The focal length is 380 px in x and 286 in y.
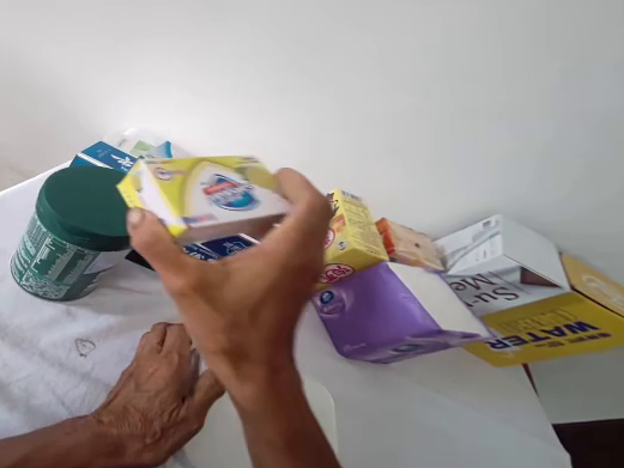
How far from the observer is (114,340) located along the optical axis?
0.348 meters

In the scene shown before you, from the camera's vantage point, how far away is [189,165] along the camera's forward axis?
22.5 centimetres

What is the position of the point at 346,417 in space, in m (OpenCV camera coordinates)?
(0.023, 0.228, 0.457)

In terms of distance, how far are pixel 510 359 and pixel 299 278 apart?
0.580m

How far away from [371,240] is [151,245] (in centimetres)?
38.6

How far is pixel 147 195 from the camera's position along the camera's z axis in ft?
0.686

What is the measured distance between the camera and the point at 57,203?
23.5cm

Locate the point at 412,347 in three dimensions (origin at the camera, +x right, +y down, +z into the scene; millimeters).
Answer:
(89, 156, 537)

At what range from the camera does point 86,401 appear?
11.53 inches

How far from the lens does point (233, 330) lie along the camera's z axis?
209mm

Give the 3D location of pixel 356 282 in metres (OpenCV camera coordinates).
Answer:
(0.044, 0.074, 0.552)

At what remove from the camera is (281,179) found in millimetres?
271

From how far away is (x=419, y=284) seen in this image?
20.72 inches

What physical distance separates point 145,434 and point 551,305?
52.4cm

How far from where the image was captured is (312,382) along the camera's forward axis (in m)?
0.442
